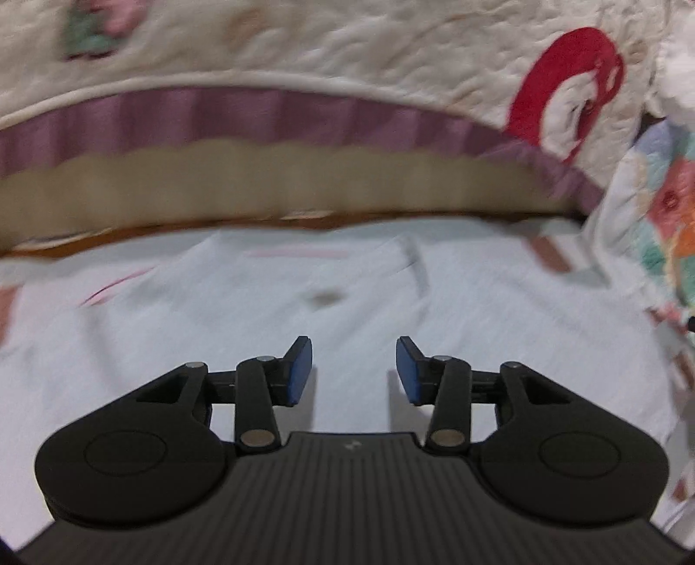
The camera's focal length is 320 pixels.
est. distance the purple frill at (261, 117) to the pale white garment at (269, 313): 14.2 cm
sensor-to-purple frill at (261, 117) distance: 21.3 cm
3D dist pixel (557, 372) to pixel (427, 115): 24.6 cm
